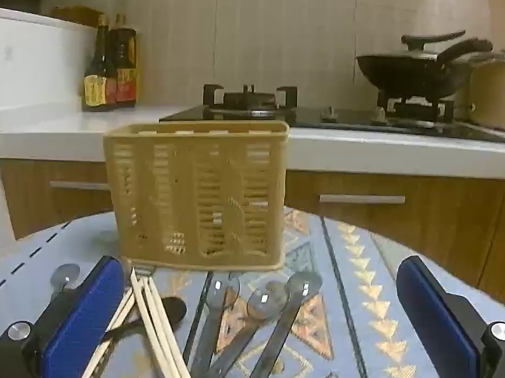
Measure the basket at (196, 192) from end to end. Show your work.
Actual size ≈ 16.3 cm
Edges: (196, 121), (196, 269)
Size in the image = 269 - 121 = 148 px
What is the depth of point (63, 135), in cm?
50.1
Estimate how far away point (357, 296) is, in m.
0.296
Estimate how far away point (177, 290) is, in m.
0.306
